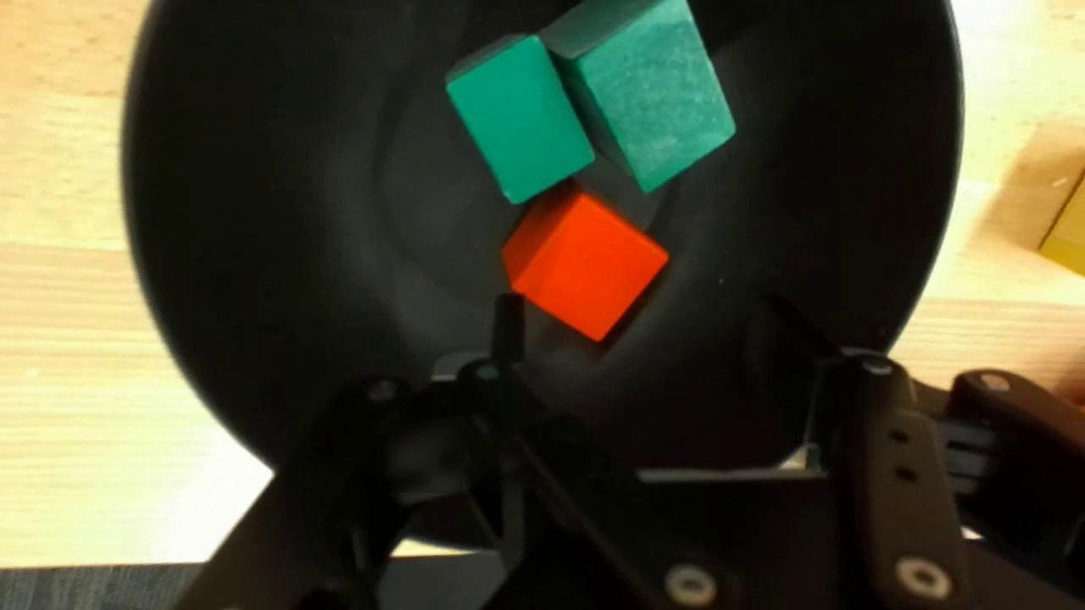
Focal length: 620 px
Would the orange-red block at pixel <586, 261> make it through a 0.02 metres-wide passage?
no
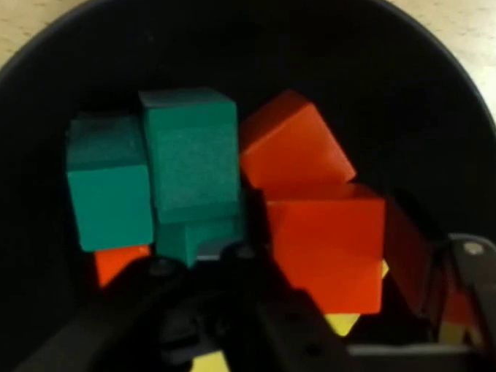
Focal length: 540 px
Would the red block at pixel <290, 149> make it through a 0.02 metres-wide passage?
no
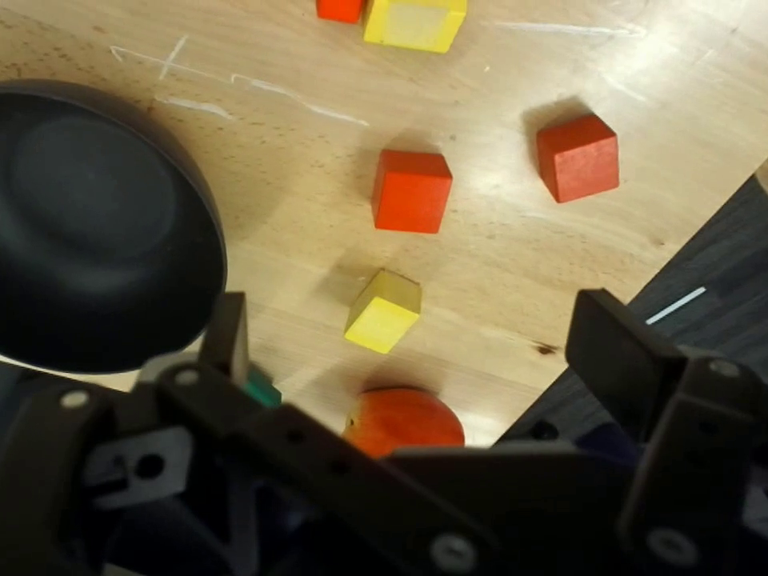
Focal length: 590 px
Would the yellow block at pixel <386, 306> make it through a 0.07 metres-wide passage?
yes
